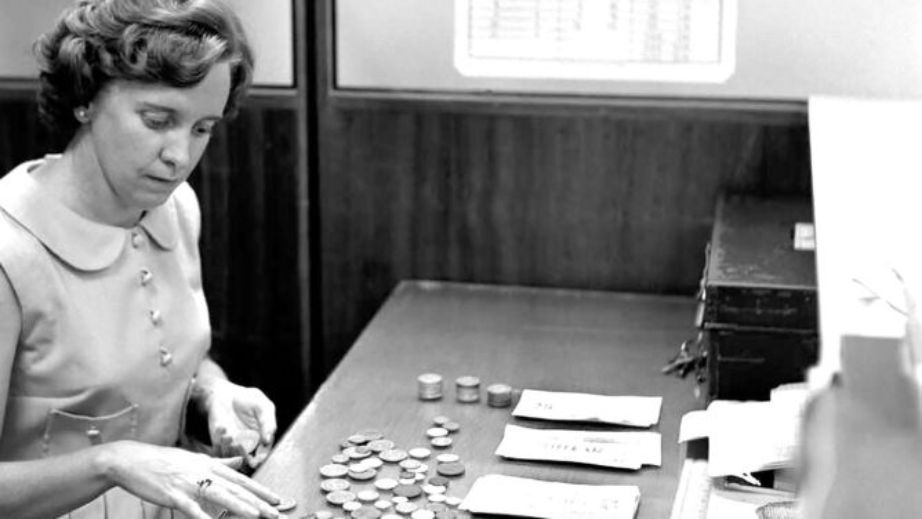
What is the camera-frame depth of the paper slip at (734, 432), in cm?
173.3
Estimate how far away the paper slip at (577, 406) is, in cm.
193.1
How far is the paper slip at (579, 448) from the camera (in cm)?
179.8
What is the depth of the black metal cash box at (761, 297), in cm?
190.1
